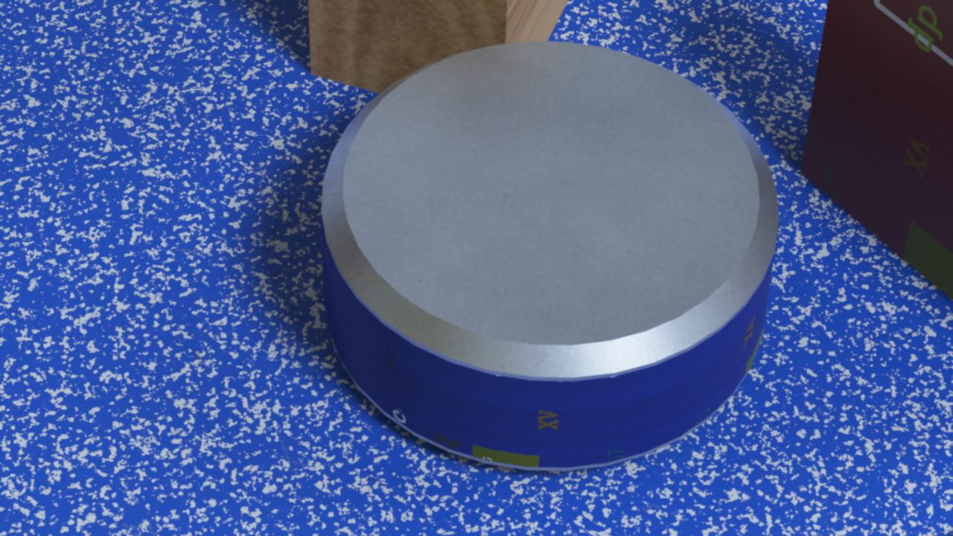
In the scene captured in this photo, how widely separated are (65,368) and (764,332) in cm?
13.4

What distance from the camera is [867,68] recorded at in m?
0.51

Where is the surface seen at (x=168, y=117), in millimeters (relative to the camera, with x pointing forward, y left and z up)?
(548, 64, 31)

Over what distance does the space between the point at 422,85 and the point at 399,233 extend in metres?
0.04

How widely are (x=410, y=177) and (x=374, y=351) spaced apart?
3.3 centimetres

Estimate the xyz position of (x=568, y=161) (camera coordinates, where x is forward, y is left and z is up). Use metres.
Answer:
(0.494, -0.017, 0.020)

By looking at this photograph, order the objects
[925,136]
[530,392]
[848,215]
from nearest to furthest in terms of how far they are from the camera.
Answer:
[530,392]
[925,136]
[848,215]

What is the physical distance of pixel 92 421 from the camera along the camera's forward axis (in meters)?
0.49

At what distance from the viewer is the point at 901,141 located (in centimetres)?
50.7

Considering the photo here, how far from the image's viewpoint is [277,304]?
515 millimetres

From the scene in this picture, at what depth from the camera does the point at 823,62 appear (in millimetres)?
515

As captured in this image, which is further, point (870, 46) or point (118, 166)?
point (118, 166)

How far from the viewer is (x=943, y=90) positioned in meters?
0.49

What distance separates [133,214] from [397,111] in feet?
0.21

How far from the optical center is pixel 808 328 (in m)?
0.51

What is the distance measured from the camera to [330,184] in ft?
1.61

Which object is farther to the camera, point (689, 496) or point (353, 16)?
point (353, 16)
